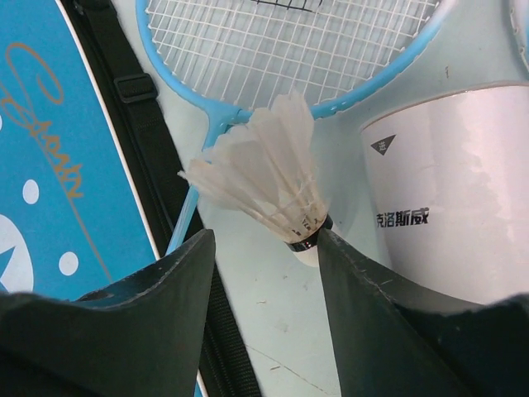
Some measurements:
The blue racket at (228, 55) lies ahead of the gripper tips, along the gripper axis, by eleven centimetres.
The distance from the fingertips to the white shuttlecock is three centimetres.
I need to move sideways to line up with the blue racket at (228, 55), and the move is two centimetres left.
